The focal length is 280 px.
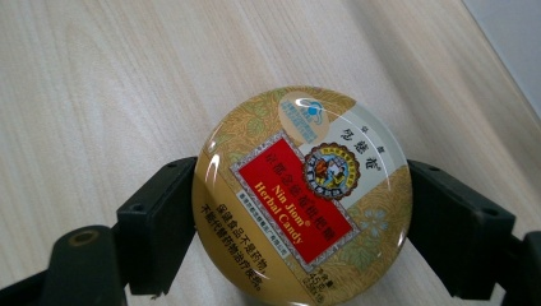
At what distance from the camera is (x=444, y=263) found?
0.07 meters

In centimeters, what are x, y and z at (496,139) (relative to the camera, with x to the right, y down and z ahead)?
(9.2, -0.5, 11.1)

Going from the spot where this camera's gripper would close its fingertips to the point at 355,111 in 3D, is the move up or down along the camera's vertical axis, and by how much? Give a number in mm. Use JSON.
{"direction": "up", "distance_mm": 18}

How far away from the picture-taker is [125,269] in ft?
0.21

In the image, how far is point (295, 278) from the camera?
0.07m

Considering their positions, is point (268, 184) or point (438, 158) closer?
point (268, 184)

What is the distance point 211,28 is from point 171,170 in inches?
2.73

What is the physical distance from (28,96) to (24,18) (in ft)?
0.12

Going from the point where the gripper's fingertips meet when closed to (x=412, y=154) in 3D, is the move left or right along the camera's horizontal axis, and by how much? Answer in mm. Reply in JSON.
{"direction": "right", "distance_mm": 48}

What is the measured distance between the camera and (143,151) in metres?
0.11

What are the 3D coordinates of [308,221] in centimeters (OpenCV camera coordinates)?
(1.0, 1.8, 7.2)

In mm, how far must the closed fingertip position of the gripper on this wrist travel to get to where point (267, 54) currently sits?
49

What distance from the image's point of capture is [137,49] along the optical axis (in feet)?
0.39

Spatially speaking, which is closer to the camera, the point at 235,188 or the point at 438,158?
the point at 235,188

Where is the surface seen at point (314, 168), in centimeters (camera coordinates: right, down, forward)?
(1.2, 0.4, 7.4)

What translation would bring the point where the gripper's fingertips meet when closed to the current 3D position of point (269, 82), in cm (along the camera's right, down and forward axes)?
(-0.9, -3.6, 0.3)

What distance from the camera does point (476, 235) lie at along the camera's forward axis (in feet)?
0.20

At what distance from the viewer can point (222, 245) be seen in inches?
2.82

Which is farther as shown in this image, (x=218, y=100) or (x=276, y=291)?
(x=218, y=100)

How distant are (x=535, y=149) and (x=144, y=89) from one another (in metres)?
0.16

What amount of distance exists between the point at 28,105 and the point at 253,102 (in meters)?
0.10

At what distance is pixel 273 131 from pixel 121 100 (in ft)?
0.25

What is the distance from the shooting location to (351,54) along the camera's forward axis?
11.6cm

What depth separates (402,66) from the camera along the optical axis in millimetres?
115
